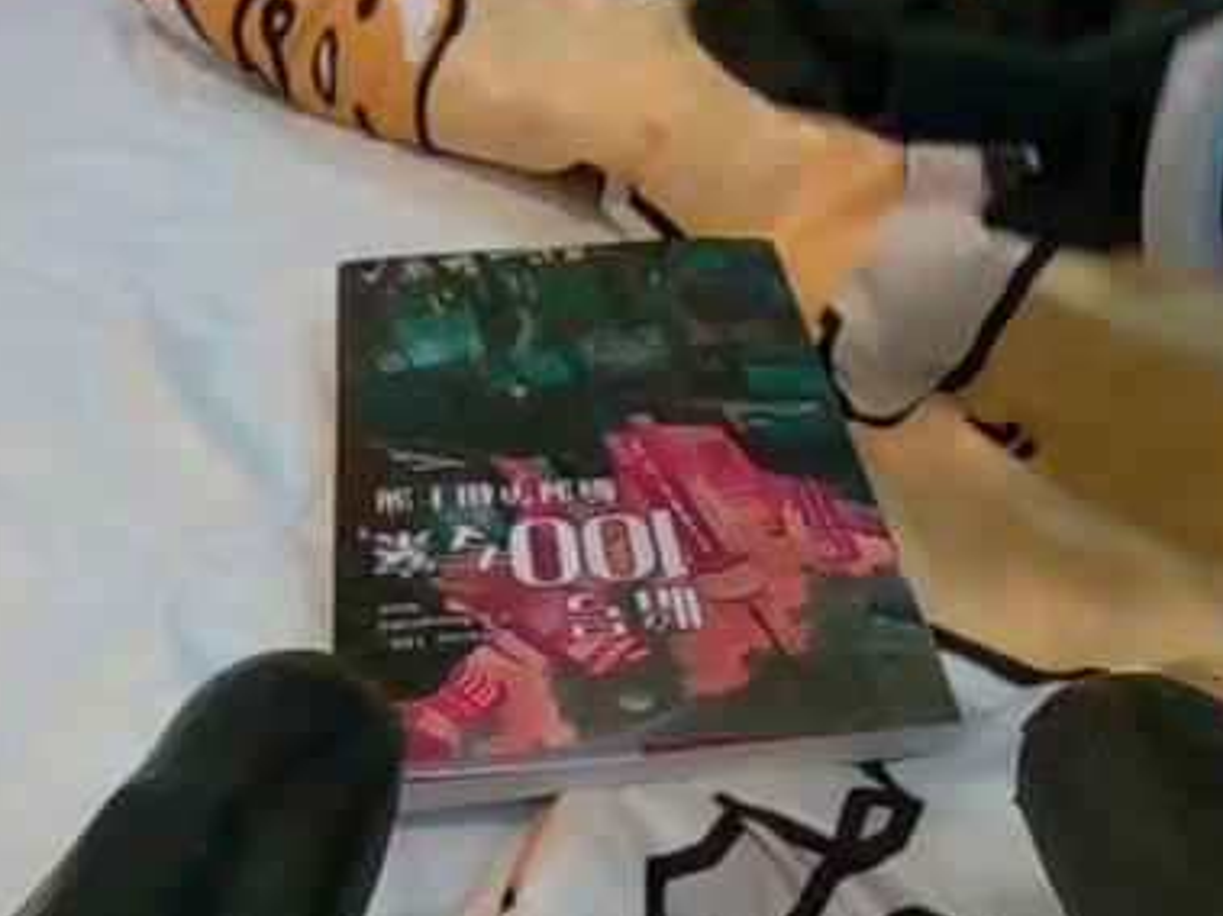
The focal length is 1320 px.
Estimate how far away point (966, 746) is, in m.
0.288
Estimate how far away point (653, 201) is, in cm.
42.3
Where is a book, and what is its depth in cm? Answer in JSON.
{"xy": [617, 572], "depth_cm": 31.5}
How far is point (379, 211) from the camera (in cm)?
44.3
